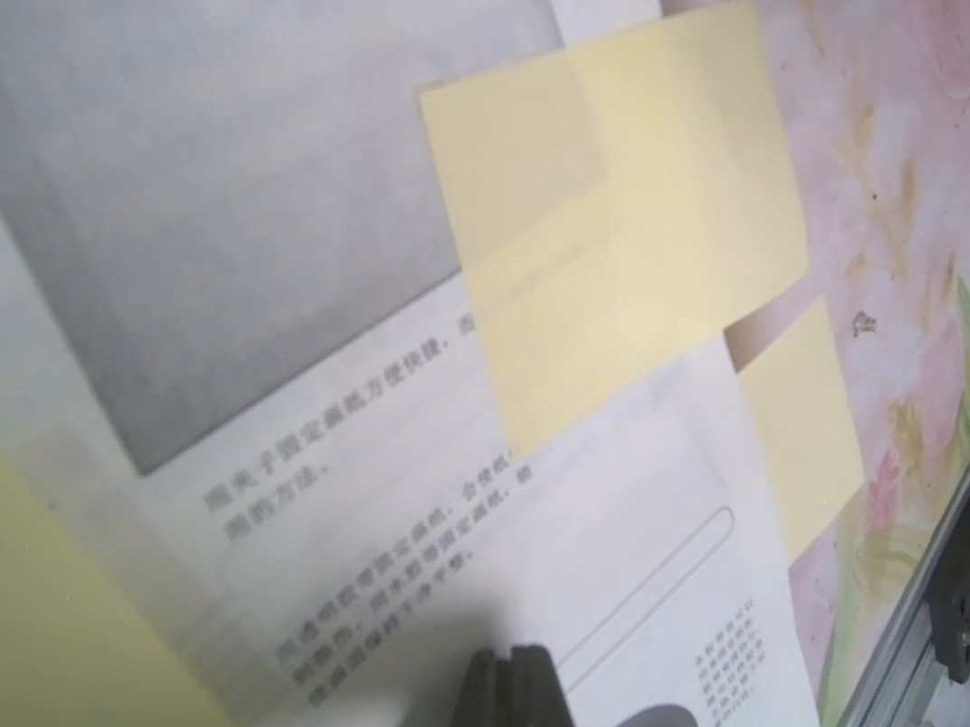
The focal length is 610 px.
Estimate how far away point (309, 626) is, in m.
0.07
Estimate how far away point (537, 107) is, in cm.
9.0
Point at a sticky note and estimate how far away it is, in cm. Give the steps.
Position in the image: (613, 160)
Endpoints: (581, 43), (668, 361)
Span in the image = sqrt((668 - 581)**2 + (361 - 43)**2) = 330 px
Real span ~ 5.3 cm
Distance from the camera = focal length * real span / span in the image = 610 * 5.3 / 330 = 9.8 cm
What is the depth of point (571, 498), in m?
0.10
